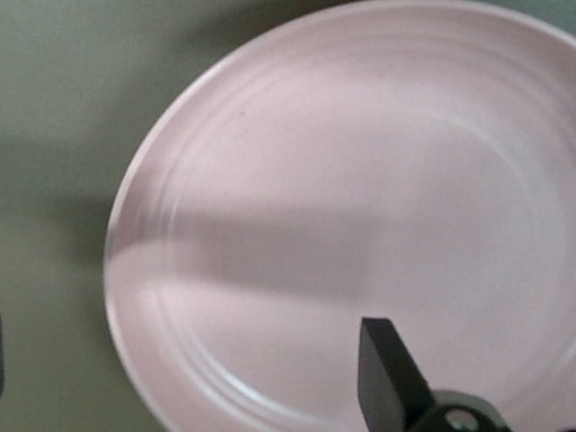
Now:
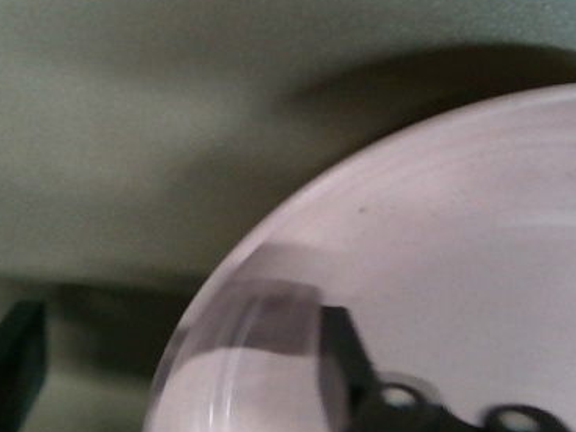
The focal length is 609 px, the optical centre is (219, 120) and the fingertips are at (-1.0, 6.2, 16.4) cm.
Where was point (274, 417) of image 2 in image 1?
[197, 278]
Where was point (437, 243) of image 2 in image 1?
[298, 133]
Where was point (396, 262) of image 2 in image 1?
[271, 150]
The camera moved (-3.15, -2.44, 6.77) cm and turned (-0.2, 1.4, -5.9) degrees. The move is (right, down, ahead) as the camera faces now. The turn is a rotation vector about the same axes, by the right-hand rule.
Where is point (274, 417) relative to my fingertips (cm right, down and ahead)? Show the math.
Match in image 1: (197, 278)
Lens distortion: small
With the camera's turn undone = (197, 278) rotated by (0.2, -1.4, 5.9) degrees = (166, 272)
Parallax in y = 272 - 417 = -145 px
Pixels from centre = 272 - 120 = 152 px
Depth = (focal length · move down - pixels from centre · move ahead) / parallax = (609 · (-2.44) - 152 · 6.77) / (-145) = (-1485.96 - 1029.04) / (-145) = -2515 / (-145) = 17.3 cm
Right of the camera = (x - centre x) · depth / focal length = (274 - 219) · 17.3 / 609 = 1.6 cm
Down from the camera = (y - centre y) · depth / focal length = (417 - 120) · 17.3 / 609 = 8.4 cm
From the fingertips = (right, down, depth) - fingertips = (1.6, 8.4, 17.3) - (-1.0, 6.2, 16.4) = (2.6, 2.2, 0.9) cm
Between the fingers? no
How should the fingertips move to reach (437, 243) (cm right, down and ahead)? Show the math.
Match in image 1: (298, 133)
Lens distortion: small
With the camera's turn undone = (298, 133) rotated by (0.2, -1.4, 5.9) degrees = (281, 138)
Parallax in x = 281 - 437 = -156 px
Pixels from centre = 281 - 219 = 62 px
Depth = (focal length · move right - pixels from centre · move ahead) / parallax = (609 · (-3.15) - 62 · 6.77) / (-156) = (-1918.35 - 419.74) / (-156) = -2338.09 / (-156) = 15.0 cm
Right of the camera = (x - centre x) · depth / focal length = (437 - 219) · 15.0 / 609 = 5.4 cm
Down from the camera = (y - centre y) · depth / focal length = (243 - 120) · 15.0 / 609 = 3.0 cm
From the fingertips = (right, down, depth) - fingertips = (5.4, 3.0, 15.0) - (-1.0, 6.2, 16.4) = (6.4, -3.2, -1.4) cm
Between the fingers? no
